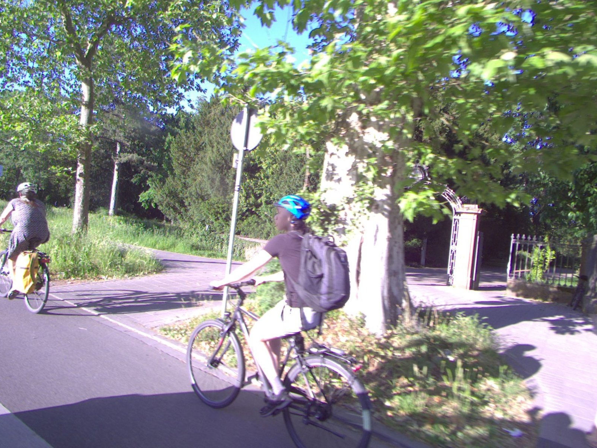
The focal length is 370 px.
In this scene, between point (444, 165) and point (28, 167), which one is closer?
point (444, 165)

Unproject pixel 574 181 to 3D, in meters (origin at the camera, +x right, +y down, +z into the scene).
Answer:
(3.66, -0.55, 4.86)

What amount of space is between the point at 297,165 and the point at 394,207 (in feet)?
61.7

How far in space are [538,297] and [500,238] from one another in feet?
88.4

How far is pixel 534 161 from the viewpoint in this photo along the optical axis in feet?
16.2

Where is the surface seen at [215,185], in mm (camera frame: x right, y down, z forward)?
(-7288, -3240, 32526)

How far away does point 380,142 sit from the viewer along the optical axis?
4129mm

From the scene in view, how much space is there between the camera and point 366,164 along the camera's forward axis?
486 cm

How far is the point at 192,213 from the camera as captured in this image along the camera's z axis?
36959mm

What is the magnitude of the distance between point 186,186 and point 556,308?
37.8 m

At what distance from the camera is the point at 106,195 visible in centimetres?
6351

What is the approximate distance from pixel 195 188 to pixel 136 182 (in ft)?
116

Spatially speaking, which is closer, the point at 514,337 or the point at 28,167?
the point at 514,337

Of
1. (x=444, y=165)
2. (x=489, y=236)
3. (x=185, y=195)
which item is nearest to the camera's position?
(x=444, y=165)

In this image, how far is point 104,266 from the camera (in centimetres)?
844

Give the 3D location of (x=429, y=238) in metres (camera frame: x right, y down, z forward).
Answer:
(9.64, 1.03, 26.94)

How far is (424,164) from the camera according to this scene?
14.7 feet

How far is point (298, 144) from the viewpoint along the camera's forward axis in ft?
15.4

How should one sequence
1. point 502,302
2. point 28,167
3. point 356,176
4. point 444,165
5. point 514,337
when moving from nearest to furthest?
1. point 444,165
2. point 356,176
3. point 514,337
4. point 502,302
5. point 28,167

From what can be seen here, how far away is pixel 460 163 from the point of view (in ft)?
13.5

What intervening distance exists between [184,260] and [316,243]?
10.9 metres

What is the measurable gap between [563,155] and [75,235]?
1018cm

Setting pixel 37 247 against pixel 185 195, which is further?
pixel 185 195
